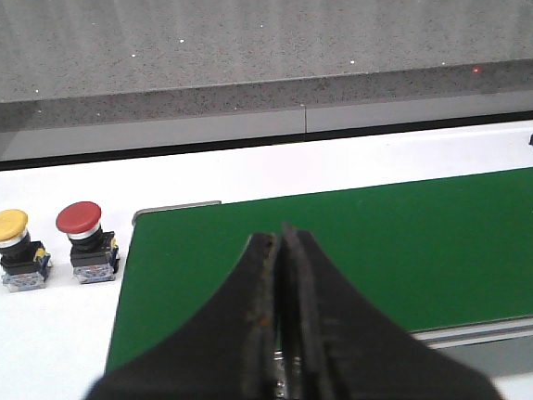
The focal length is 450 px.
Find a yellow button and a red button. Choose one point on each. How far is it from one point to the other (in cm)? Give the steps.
Yellow button: at (4, 225), depth ≈ 40.0 cm
Red button: at (80, 216), depth ≈ 40.5 cm
Offset across the image ≈ 6.4 cm
Depth offset = 40.5 - 40.0 = 0.5 cm
Straight-line distance = √(offset across the image² + depth offset²) = √(6.4² + 0.5²) = 6.4 cm
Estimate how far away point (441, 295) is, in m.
0.323
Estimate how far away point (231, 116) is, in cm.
58.6
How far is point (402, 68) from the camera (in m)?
0.563
